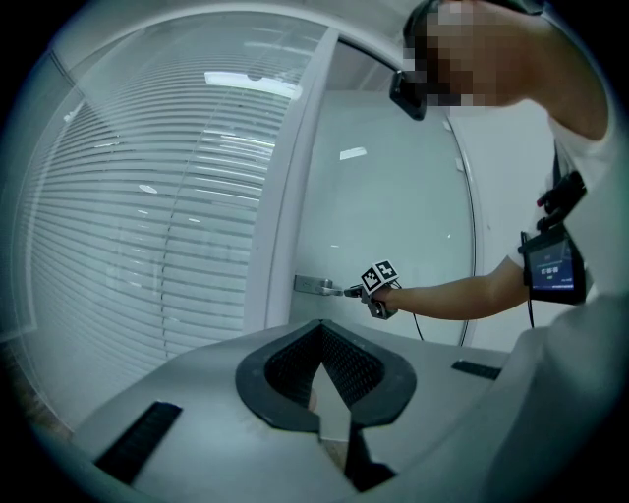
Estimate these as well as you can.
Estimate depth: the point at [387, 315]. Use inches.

approximately 15.3 inches

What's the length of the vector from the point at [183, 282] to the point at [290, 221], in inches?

approximately 9.1 inches

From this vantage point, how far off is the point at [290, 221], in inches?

approximately 10.1 inches

